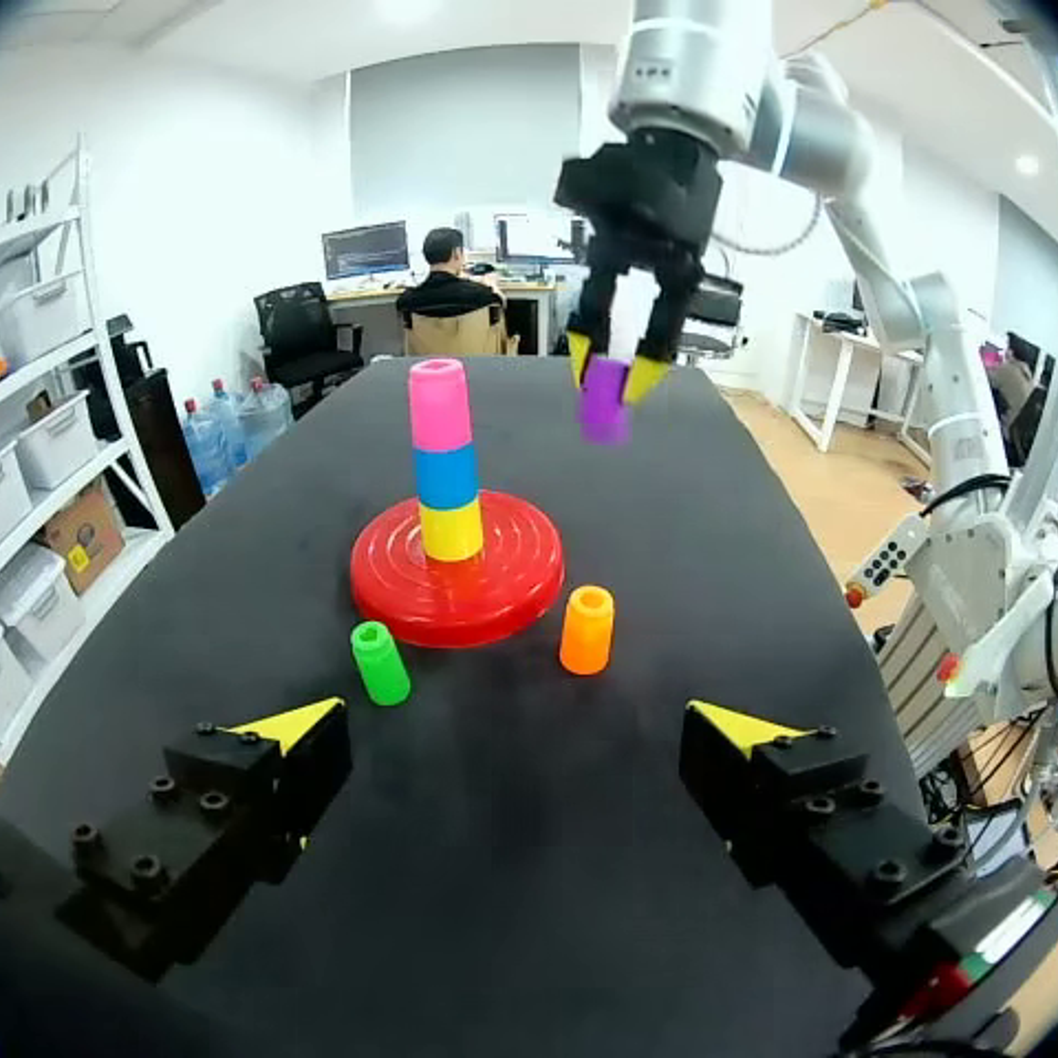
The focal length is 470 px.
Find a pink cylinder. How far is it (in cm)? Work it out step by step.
Location: (439, 408)
Edge pixels: (412, 407), (469, 402)
Span in pixels = sqrt((469 - 412)^2 + (407 - 402)^2) = 57 px
True span ≈ 3.7 cm
Distance = focal length * true span / span in pixels = 470 * 3.7 / 57 = 30.5 cm
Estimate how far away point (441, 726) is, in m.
0.261
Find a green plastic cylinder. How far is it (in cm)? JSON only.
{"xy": [375, 651], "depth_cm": 24.7}
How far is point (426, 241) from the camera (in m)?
1.580
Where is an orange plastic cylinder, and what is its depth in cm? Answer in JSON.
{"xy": [587, 638], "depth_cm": 27.4}
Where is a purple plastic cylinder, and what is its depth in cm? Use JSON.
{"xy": [602, 395], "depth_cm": 29.8}
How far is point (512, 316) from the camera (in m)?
2.576
